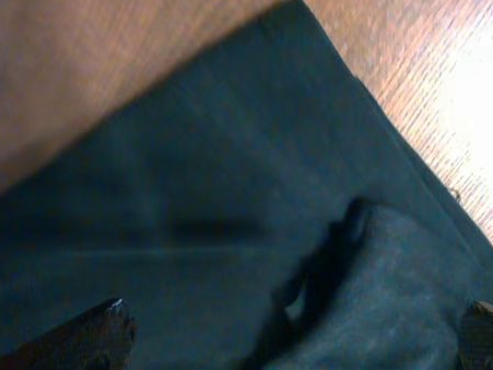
| forward gap from the fingertips along the gripper's axis to the dark fabric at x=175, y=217 | 9 centimeters |
| the dark fabric sideways correction | 6 centimeters left |
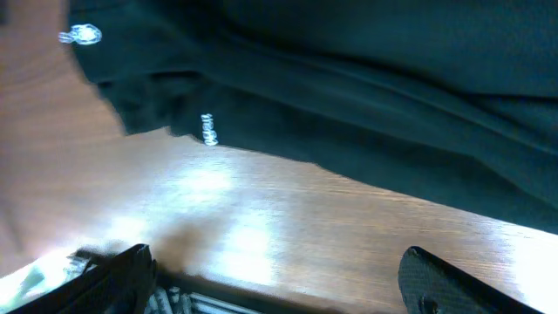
| forward gap from the fingertips along the gripper's axis to the black fabric at x=396, y=92 | 11 centimeters |
| the black fabric at x=396, y=92 sideways correction | 7 centimeters right |
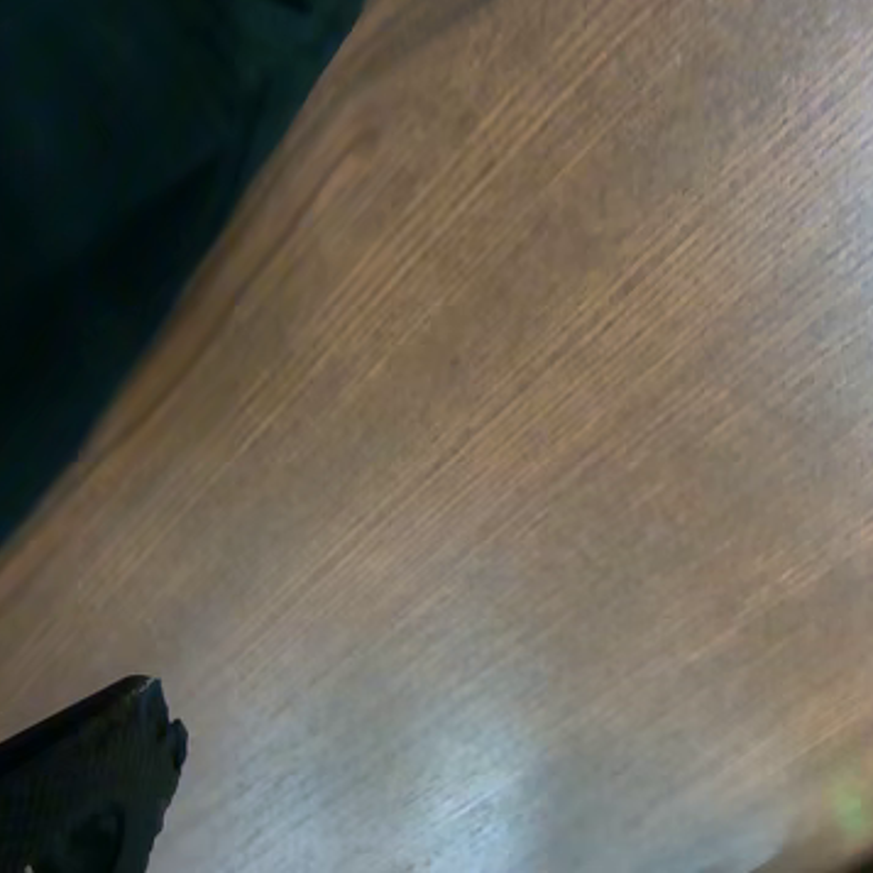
| forward gap from the fingertips along the gripper's axis to the dark fabric at x=23, y=138 | 14 centimeters |
| the dark fabric at x=23, y=138 sideways correction | 13 centimeters left |
